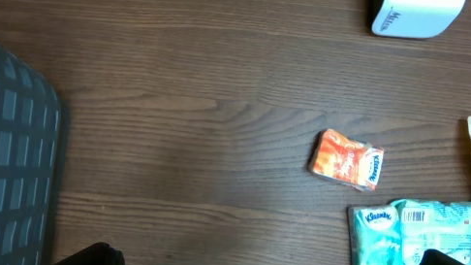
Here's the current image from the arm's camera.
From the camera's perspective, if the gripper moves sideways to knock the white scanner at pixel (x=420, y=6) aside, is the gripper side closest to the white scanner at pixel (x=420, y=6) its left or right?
right
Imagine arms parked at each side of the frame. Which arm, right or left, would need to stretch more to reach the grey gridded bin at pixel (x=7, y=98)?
right
